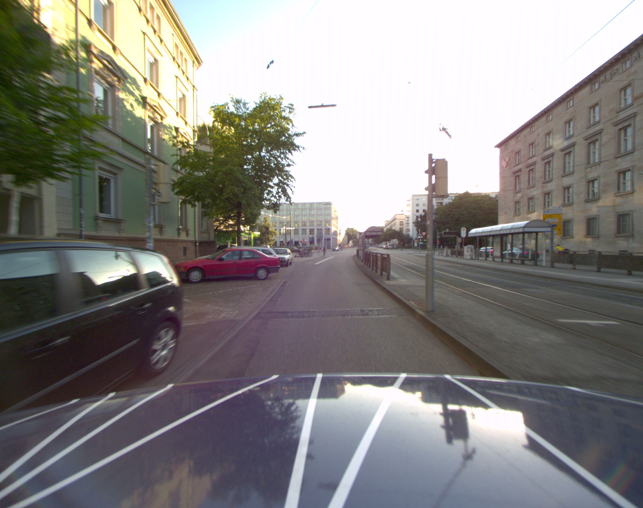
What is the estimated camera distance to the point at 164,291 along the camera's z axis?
3.14m

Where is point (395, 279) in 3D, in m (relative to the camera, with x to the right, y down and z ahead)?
(3.31, 1.12, 11.17)

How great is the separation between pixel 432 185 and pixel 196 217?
1864cm

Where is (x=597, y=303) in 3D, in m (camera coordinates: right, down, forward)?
(7.81, 1.40, 7.12)

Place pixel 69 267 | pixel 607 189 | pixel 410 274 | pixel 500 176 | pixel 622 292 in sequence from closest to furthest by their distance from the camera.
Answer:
pixel 69 267 → pixel 622 292 → pixel 410 274 → pixel 607 189 → pixel 500 176

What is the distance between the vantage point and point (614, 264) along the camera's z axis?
1164 cm

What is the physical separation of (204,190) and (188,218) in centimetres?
510

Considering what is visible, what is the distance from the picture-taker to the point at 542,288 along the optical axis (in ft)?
31.4

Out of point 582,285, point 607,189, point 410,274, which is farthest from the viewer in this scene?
point 607,189

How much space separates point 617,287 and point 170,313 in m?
13.6

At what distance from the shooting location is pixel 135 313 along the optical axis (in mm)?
2574

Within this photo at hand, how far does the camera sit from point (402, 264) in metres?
22.3

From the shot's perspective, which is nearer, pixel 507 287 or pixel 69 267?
pixel 69 267

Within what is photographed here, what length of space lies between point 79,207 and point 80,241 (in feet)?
4.01

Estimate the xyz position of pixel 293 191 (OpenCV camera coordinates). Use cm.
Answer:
(-197, -435, 1730)

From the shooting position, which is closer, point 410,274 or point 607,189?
point 410,274

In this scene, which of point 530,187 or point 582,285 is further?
point 530,187

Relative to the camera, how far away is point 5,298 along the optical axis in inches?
66.7

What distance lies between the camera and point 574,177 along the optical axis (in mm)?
30065

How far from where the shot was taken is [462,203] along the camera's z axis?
77.2 metres

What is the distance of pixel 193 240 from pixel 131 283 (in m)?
17.8

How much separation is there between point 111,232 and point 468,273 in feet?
61.2

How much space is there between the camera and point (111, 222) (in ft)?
34.8
